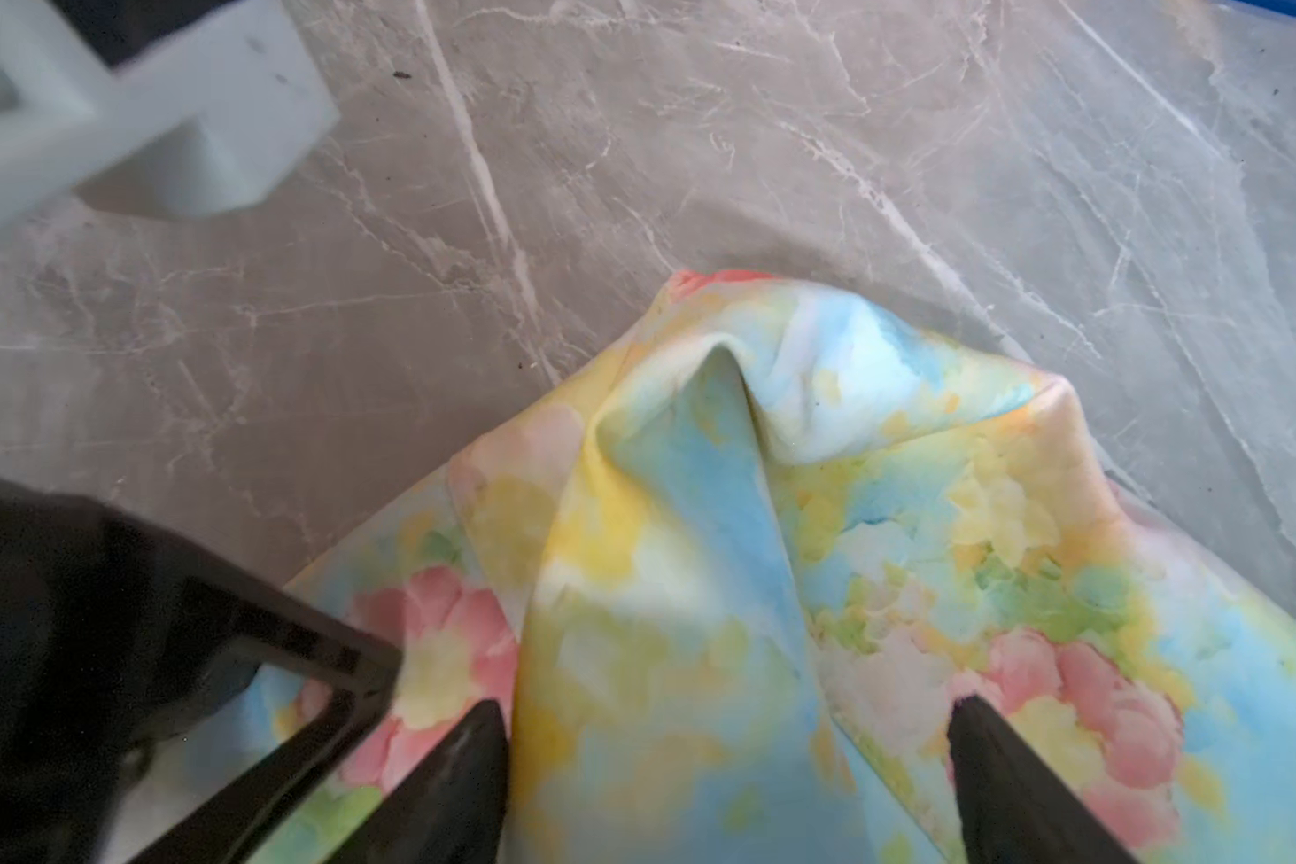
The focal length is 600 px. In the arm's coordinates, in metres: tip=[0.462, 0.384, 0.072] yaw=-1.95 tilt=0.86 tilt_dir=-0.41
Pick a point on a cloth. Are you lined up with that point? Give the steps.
Cloth: pixel (799, 528)
Going straight down, the gripper lands at: (715, 703)
Offset right in the picture ≈ 0.020 m
Offset up in the picture ≈ 0.036 m
Picture right, in the arm's axes = (cos(yaw), sin(yaw)) = (cos(-1.95), sin(-1.95)) = (-0.370, -0.929)
Picture up, in the arm's axes = (-sin(yaw), cos(yaw)) = (0.929, -0.370)
Move = offset right × picture right + offset up × picture up = 0.020 × (-0.370, -0.929) + 0.036 × (0.929, -0.370) = (0.026, -0.032) m
Target = tip + move = (0.462, 0.384) + (0.026, -0.032) = (0.488, 0.352) m
Distance to move = √(0.026² + (-0.032)²) = 0.041 m
Lined up (within 0.02 m)? 0.041 ≥ 0.02, so no
